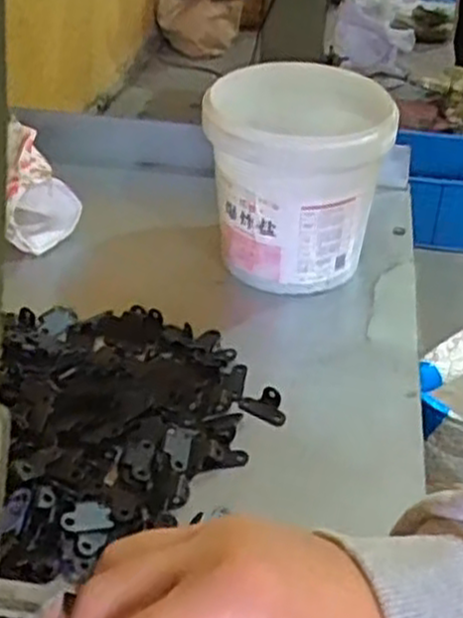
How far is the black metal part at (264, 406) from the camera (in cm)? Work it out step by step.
Edge pixels: (237, 399), (285, 422)
Actual size ≈ 3.1 cm
Size in the image = √((285 - 237)² + (422 - 399)²) = 53 px
Focal length ≈ 780 px
Depth = focal length · actual size / size in the image = 780 · 3.1 / 53 = 45.6 cm
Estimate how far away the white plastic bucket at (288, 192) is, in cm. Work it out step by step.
Edge pixels: (300, 61), (300, 295)
Actual size ≈ 16.2 cm
Size in the image = 295 - 61 = 234 px
Depth = focal length · actual size / size in the image = 780 · 16.2 / 234 = 54.0 cm
